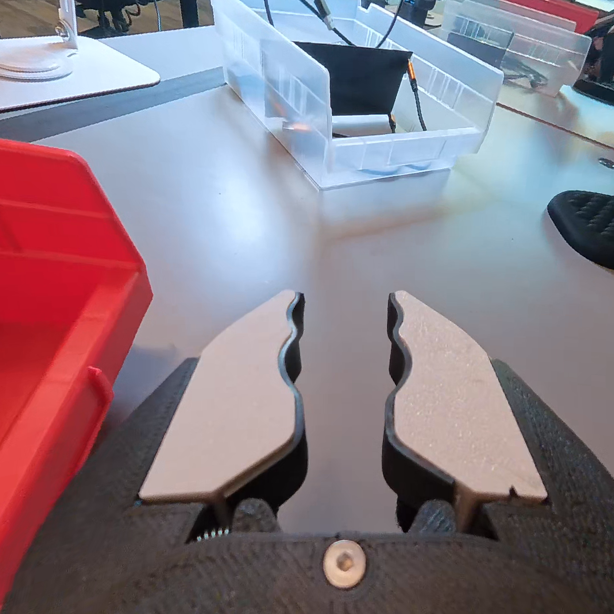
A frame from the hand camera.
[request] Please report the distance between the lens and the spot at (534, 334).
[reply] I'd estimate 257 mm.
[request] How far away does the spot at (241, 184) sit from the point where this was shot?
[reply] It's 347 mm away.
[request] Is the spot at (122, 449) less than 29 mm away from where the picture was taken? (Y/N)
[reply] N.
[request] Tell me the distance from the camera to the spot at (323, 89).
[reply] Around 295 mm.
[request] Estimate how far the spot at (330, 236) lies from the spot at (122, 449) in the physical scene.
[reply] Roughly 258 mm in a straight line.
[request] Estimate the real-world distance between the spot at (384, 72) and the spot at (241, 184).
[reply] Straight line: 256 mm.
